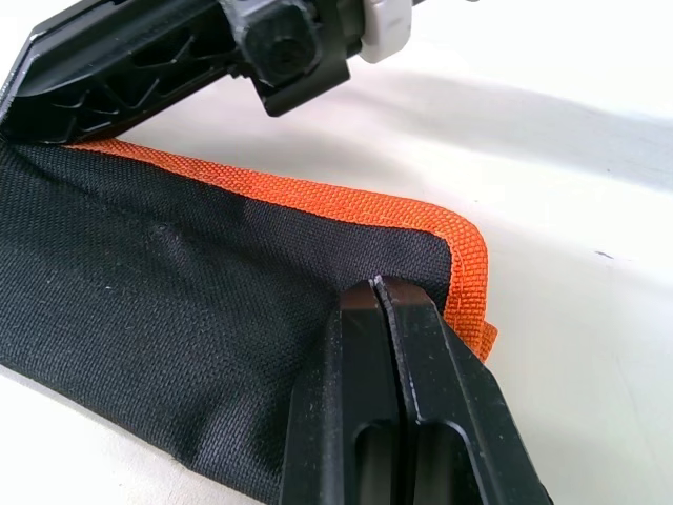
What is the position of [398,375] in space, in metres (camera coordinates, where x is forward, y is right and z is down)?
(0.063, 0.009, 0.019)

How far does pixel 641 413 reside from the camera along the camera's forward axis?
0.337ft

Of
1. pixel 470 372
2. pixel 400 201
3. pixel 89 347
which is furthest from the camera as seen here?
pixel 400 201

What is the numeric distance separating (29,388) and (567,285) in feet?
0.471

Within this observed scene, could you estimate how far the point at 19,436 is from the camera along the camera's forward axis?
90mm

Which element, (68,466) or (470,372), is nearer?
(470,372)

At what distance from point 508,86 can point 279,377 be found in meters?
0.164

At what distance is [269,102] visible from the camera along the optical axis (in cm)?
11.6

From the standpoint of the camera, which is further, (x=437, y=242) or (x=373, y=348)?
(x=437, y=242)

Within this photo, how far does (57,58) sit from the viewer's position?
10.0cm

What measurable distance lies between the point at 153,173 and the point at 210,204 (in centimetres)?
1.9

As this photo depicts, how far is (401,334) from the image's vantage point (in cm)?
6.9

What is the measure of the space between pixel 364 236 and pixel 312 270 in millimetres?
16

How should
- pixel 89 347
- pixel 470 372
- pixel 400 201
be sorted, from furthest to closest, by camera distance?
pixel 400 201 → pixel 89 347 → pixel 470 372

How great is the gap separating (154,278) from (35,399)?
0.041 metres

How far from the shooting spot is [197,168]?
0.118 m

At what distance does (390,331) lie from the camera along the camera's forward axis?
72 millimetres

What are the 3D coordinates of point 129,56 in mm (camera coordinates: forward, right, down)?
(99, -50, -47)

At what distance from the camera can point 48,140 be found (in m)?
0.116

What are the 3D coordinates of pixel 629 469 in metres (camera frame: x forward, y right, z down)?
(0.095, 0.068, 0.051)

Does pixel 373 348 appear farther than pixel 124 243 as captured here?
No

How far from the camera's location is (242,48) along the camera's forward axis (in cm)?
9.6

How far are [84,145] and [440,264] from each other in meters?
0.104
